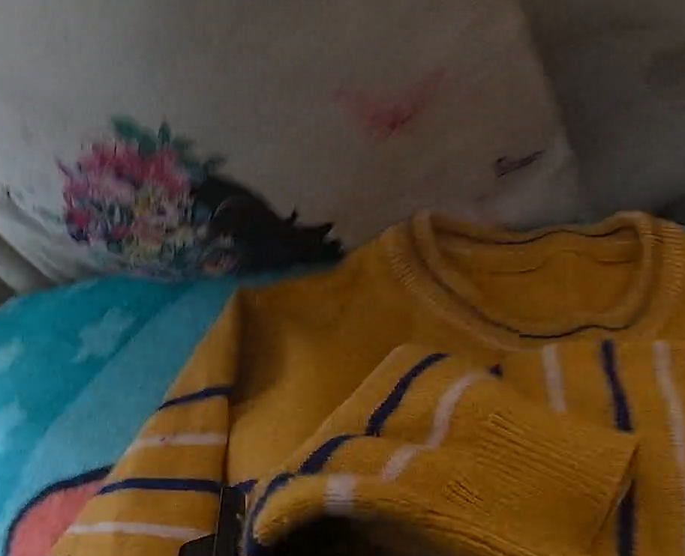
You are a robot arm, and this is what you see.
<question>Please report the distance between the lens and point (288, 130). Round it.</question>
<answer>It's 7 inches away.</answer>
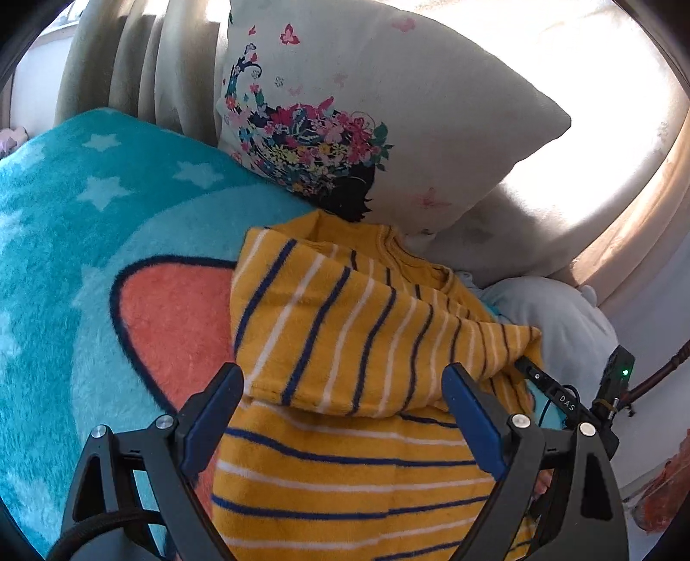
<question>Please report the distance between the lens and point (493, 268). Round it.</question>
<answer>It's 18 inches away.</answer>
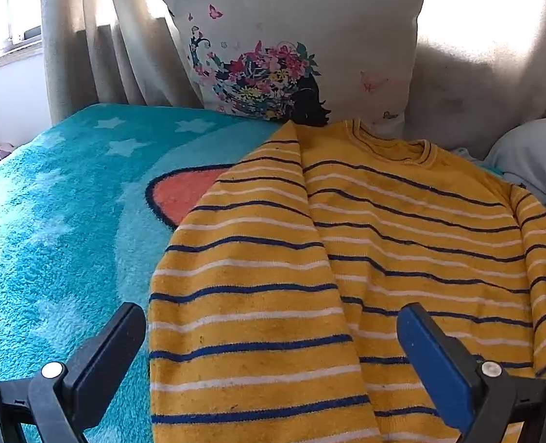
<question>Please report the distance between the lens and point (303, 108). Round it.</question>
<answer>It's 16 inches away.</answer>
